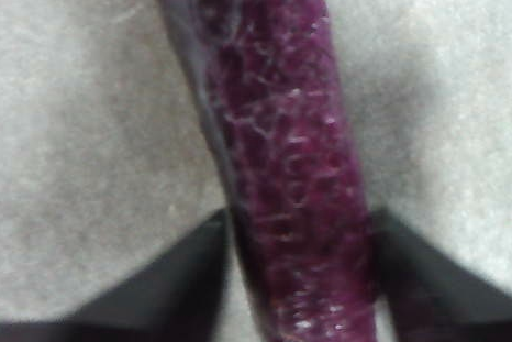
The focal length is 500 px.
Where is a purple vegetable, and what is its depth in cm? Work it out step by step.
Position in the image: (273, 156)
Endpoints: (209, 143), (341, 100)
Size in the image = sqrt((341 - 209)^2 + (143 - 100)^2) = 139 px
Actual size ≈ 3.3 cm
Distance from the camera = focal length * actual size / size in the image = 500 * 3.3 / 139 = 11.9 cm
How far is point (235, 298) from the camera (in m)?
0.149
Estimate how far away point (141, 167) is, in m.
0.150
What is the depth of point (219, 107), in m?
0.112
